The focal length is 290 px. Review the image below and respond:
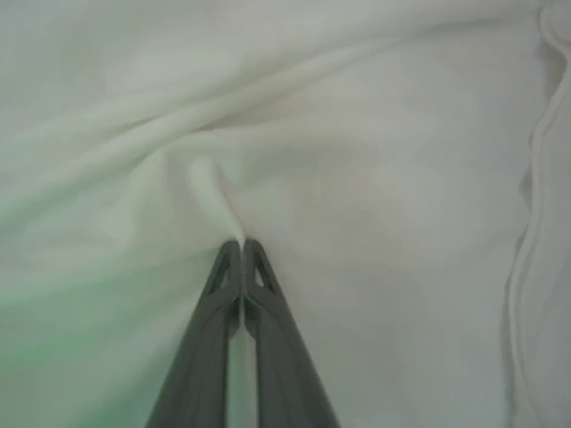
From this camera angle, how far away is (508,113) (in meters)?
0.168

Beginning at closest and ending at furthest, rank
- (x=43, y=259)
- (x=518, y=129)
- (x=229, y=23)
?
(x=43, y=259) < (x=229, y=23) < (x=518, y=129)

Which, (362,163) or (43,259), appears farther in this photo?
(362,163)

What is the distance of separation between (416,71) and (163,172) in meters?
0.135

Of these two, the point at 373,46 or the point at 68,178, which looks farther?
the point at 373,46

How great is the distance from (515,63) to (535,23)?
31 millimetres

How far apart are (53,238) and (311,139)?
0.388 feet

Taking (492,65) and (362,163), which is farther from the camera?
(492,65)

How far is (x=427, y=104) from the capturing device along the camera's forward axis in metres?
0.152

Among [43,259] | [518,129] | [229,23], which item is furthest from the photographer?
[518,129]

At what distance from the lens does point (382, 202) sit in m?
0.144

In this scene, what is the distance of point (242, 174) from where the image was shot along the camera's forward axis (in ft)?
0.411

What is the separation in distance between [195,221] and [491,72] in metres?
0.179

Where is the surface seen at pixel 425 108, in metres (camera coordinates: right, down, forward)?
(0.069, -0.053, 0.151)

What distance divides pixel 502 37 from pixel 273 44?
137mm

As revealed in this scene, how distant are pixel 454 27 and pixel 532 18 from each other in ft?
0.196

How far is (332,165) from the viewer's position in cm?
14.0

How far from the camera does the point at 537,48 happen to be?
176 millimetres

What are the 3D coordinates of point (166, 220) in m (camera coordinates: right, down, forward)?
(-0.049, 0.003, 0.115)

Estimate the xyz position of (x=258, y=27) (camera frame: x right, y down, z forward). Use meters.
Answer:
(-0.012, -0.086, 0.130)

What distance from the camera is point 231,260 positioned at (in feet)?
0.350

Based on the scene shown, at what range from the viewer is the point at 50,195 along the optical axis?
0.352 feet

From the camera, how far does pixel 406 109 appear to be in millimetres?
148
